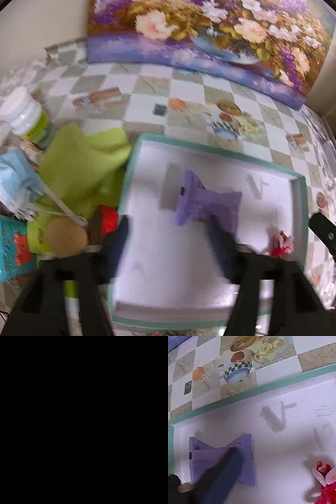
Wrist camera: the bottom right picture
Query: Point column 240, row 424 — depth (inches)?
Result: 10.0 inches
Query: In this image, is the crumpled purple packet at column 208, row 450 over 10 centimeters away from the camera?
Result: yes
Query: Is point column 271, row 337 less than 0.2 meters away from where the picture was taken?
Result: no
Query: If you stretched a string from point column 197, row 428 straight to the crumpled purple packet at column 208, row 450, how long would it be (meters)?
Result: 0.082 meters
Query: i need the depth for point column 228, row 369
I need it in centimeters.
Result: 29.9 centimeters
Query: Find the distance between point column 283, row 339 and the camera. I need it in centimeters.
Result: 26.3 centimeters
